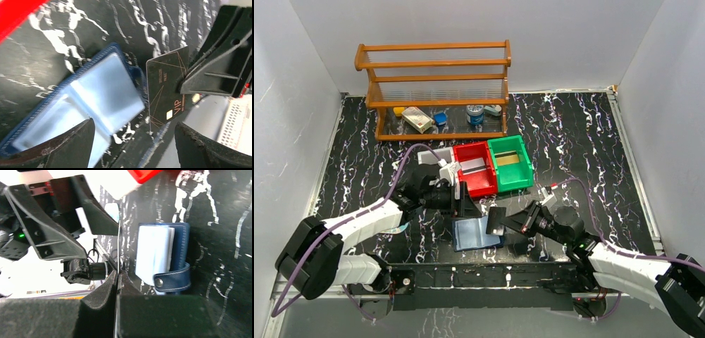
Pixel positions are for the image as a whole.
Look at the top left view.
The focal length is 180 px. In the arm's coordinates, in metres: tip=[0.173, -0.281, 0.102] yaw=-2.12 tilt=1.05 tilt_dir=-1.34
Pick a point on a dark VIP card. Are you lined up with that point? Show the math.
Dark VIP card: at (167, 89)
Going straight down, the gripper lands at: (80, 108)
Offset right in the image ≈ 0.052 m
Offset up in the image ≈ 0.022 m
Image right, in the arm's axes = (cos(yaw), sin(yaw)) = (cos(-2.12), sin(-2.12)) = (-0.522, -0.853)
Image up, in the arm's axes = (-sin(yaw), cos(yaw)) = (0.853, -0.522)
Move = offset right × image right + offset up × image up = 0.052 × (-0.522, -0.853) + 0.022 × (0.853, -0.522) = (-0.008, -0.056) m
Target = tip + move = (0.173, -0.281) + (-0.008, -0.056) = (0.165, -0.337) m
Length of the move = √((-0.008)² + (-0.056)²) = 0.057 m
Lined up (within 0.02 m)? 0.057 ≥ 0.02, so no
